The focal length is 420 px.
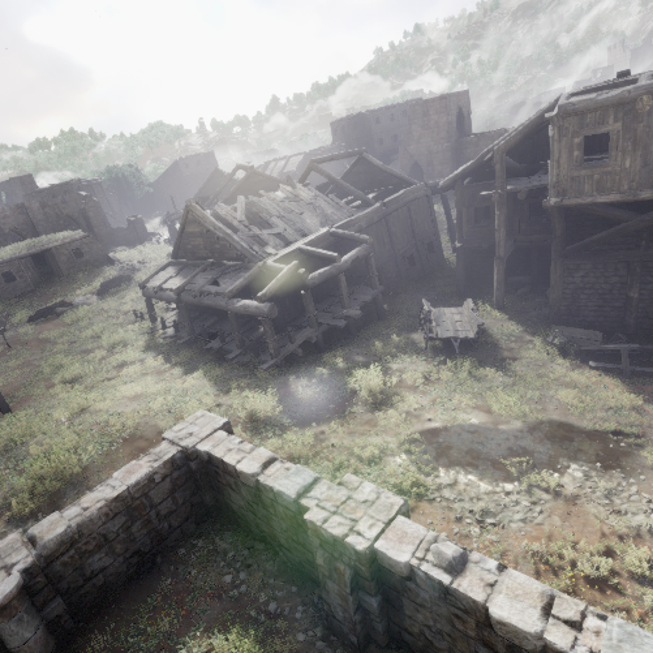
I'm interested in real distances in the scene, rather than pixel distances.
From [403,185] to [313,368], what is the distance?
17.0 m

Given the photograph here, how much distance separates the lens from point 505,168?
17.8 metres

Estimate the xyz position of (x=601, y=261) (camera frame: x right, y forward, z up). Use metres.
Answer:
(10.61, 17.17, 2.54)

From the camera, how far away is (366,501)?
7411 mm

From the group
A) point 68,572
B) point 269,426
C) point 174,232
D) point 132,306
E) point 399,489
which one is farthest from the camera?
point 174,232

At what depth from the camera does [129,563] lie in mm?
9024

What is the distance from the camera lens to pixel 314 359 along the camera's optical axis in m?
17.7

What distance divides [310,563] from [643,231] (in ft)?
53.4

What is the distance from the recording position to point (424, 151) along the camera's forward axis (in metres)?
46.6

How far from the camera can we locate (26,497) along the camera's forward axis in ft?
36.4

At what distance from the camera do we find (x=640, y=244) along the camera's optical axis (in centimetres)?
1633

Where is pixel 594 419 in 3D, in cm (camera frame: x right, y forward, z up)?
(782, 1295, -272)

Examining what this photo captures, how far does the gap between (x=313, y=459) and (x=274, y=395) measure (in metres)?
3.29

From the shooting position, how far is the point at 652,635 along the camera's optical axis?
5.10 m

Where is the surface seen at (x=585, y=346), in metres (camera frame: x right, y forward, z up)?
(9.44, 16.16, -0.72)

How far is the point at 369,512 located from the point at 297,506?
140 centimetres

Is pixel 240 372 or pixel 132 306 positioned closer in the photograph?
pixel 240 372

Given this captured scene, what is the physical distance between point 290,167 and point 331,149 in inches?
237

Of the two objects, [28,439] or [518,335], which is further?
[518,335]

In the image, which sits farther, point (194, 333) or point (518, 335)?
point (194, 333)

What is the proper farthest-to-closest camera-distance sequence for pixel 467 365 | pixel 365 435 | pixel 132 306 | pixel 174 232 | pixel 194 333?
pixel 174 232 → pixel 132 306 → pixel 194 333 → pixel 467 365 → pixel 365 435

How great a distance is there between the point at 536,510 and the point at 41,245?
36548 mm

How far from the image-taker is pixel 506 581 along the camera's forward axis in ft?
19.2
